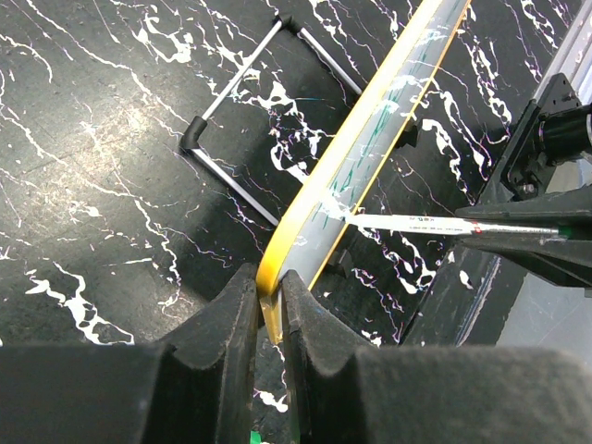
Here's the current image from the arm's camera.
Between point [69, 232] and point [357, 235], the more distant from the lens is point [357, 235].
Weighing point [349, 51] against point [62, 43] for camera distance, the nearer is point [62, 43].
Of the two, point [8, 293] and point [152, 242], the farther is point [152, 242].
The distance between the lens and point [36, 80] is 24.4 cm.
